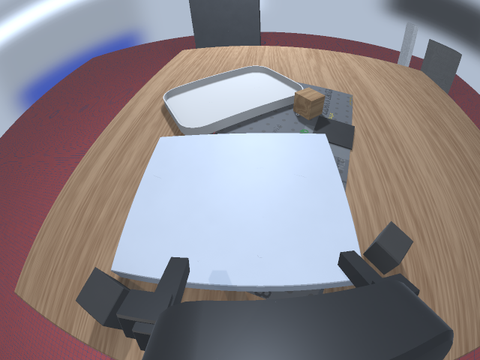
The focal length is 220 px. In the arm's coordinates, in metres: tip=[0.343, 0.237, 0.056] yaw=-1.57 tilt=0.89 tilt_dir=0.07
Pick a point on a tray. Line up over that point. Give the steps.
Tray: at (228, 99)
Spot straight below the gripper: (264, 281)
Gap right in the picture ≈ -0.034 m
Gap up in the picture ≈ 0.328 m
Picture right, in the arm's axes = (cos(yaw), sin(yaw)) = (cos(-1.57), sin(-1.57)) = (0.001, -1.000)
Picture up, in the arm's axes = (-sin(yaw), cos(yaw)) = (1.000, 0.001)
Move = gap right * picture right + gap up * picture up = -0.034 * (0.001, -1.000) + 0.328 * (1.000, 0.001) = (0.328, 0.034) m
New position = tip + move = (0.343, 0.237) + (0.328, 0.034) = (0.671, 0.271) m
Distance to move = sqrt(0.328^2 + 0.034^2) = 0.330 m
Lined up before moving (within 0.02 m)? 0.330 >= 0.02, so no
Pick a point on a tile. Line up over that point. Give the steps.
Tile: at (335, 132)
Spot straight below the gripper: (264, 281)
Gap right in the picture ≈ 0.134 m
Gap up in the picture ≈ 0.213 m
Picture right, in the arm's axes = (cos(yaw), sin(yaw)) = (cos(-1.57), sin(-1.57)) = (0.001, -1.000)
Picture up, in the arm's axes = (-sin(yaw), cos(yaw)) = (1.000, 0.001)
Move = gap right * picture right + gap up * picture up = 0.134 * (0.001, -1.000) + 0.213 * (1.000, 0.001) = (0.213, -0.134) m
New position = tip + move = (0.343, 0.237) + (0.213, -0.134) = (0.556, 0.103) m
Distance to move = sqrt(0.213^2 + (-0.134)^2) = 0.252 m
Lined up before moving (within 0.02 m)? 0.252 >= 0.02, so no
